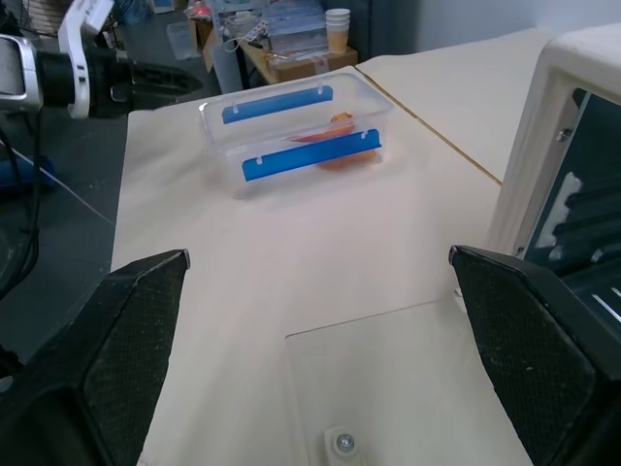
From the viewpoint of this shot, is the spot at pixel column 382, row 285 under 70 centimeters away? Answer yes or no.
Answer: yes
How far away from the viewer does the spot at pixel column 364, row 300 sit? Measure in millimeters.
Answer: 287 millimeters
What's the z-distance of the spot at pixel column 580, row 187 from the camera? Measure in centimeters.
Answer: 19.8 centimeters
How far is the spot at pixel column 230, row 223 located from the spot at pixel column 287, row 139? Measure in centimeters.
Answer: 9.8 centimeters
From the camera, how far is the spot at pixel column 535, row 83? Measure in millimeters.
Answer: 173 millimeters
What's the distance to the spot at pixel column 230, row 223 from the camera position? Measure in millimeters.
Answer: 372 millimeters
